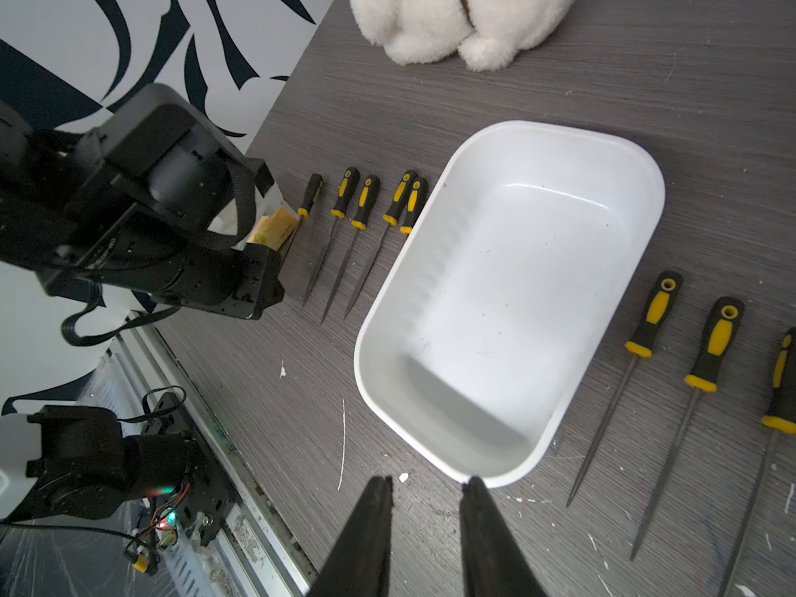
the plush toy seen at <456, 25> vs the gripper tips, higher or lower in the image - Higher.
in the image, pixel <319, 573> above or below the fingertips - Below.
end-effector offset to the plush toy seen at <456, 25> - Right by 24mm; up by 172mm; forward by 368mm.
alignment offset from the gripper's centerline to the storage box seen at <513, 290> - Right by 71mm; down by 36mm.
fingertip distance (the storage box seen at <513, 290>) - 221mm.
